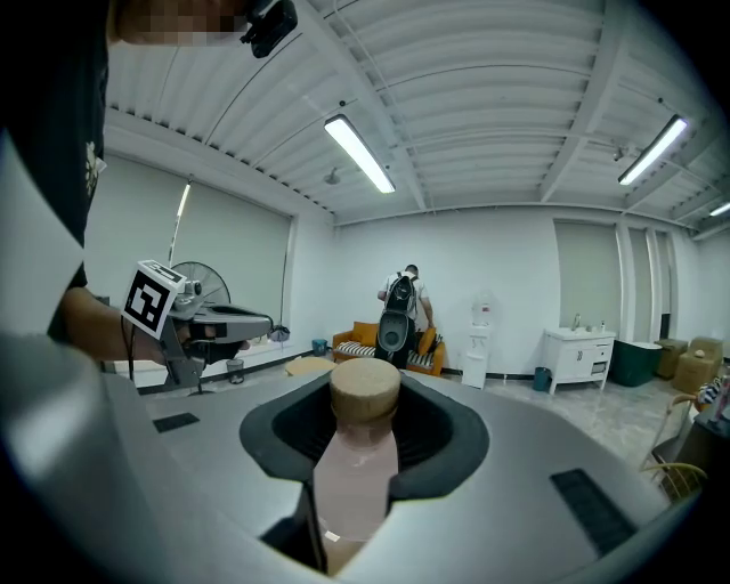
What distance is the spot at pixel x=302, y=259 from the camera at? Reply in plain English.
The range from the camera to the spot at pixel x=302, y=259 is 301 centimeters.
Please report the distance between the lens and the spot at pixel x=483, y=371. Reply in plain English.
From where the picture was taken, the spot at pixel x=483, y=371 is about 191 centimeters away.
Looking from the camera, how much further away is the spot at pixel x=313, y=341 than the spot at pixel x=487, y=221? Reply in plain English.
The depth of the spot at pixel x=313, y=341 exceeds that of the spot at pixel x=487, y=221 by 92 centimeters.
Does the spot at pixel x=444, y=313 fall at a range of less than 500 centimeters from the camera? (yes/no)
yes
I'm wondering how far the spot at pixel x=444, y=313 is from the spot at pixel x=435, y=169. Reply in plain English.
Measured point to point, the spot at pixel x=435, y=169 and the spot at pixel x=444, y=313 are 210 centimeters apart.
Find the distance between the spot at pixel x=438, y=363 and the camera. Reply in plain English.
The distance between the camera and the spot at pixel x=438, y=363 comes out to 203 centimeters.
Say the depth of the spot at pixel x=435, y=169. Reply in plain English.
The distance between the lens and the spot at pixel x=435, y=169 is 195 centimeters.
